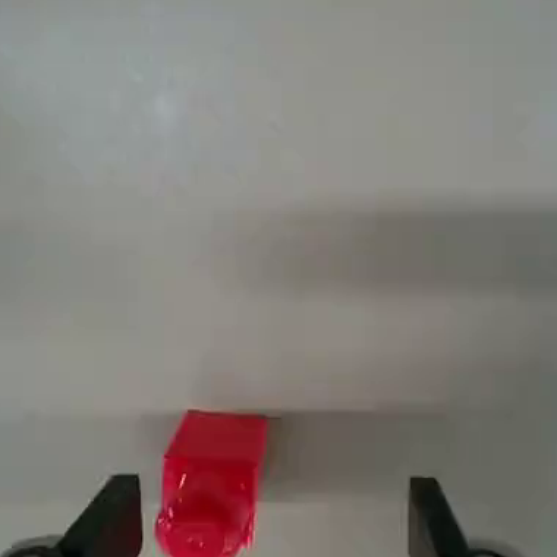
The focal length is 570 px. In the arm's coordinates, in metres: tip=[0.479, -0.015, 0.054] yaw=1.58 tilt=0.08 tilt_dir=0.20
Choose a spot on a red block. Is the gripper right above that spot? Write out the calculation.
Red block: at (211, 507)
Spot straight below the gripper: (285, 413)
Offset right in the image ≈ -0.020 m
Offset up in the image ≈ -0.010 m
Image right, in the arm's axes = (cos(yaw), sin(yaw)) = (cos(1.58), sin(1.58)) = (-0.009, 1.000)
Image up, in the arm's axes = (-sin(yaw), cos(yaw)) = (-1.000, -0.009)
Move = offset right × image right + offset up × image up = -0.020 × (-0.009, 1.000) + (-0.010) × (-1.000, -0.009) = (0.010, -0.020) m
Goal = tip + move = (0.479, -0.015) + (0.010, -0.020) = (0.489, -0.035) m
Distance to move = √(0.010² + (-0.020)²) = 0.022 m
Lined up (within 0.02 m)? 0.022 ≥ 0.02, so no
